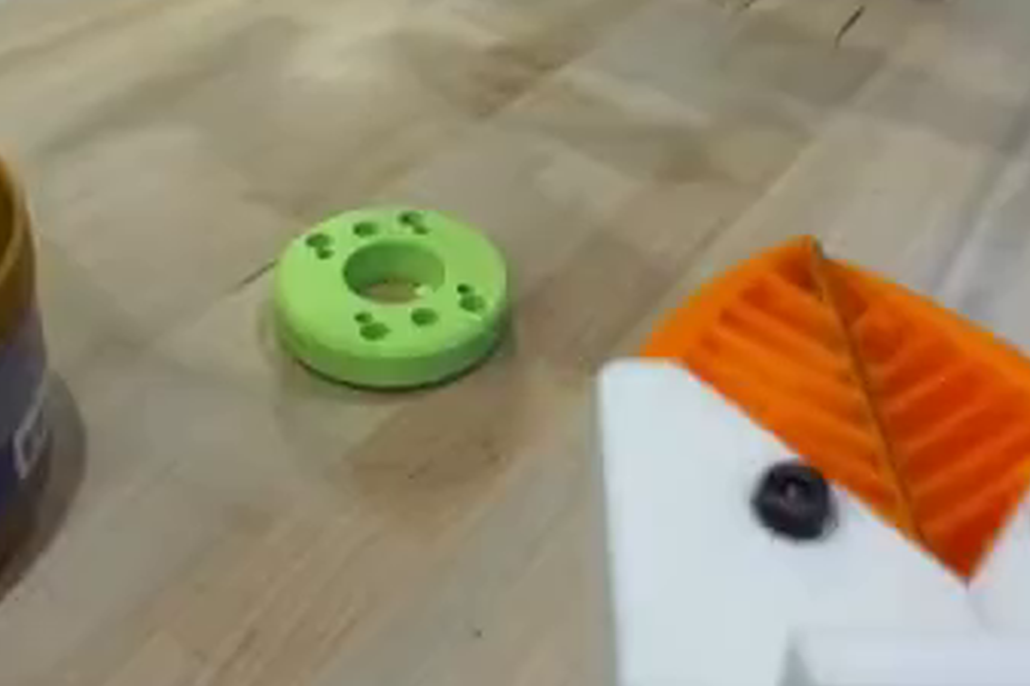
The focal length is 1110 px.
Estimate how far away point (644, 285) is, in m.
0.453
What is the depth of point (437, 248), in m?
0.427
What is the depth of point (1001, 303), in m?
0.461
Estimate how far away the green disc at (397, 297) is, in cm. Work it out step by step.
Actual span ~ 8.3 cm
Edge pixels: (275, 297), (507, 297)
Span in pixels = 507 - 275 = 232 px
Depth = focal length * actual span / span in pixels = 1110 * 8.3 / 232 = 39.7 cm
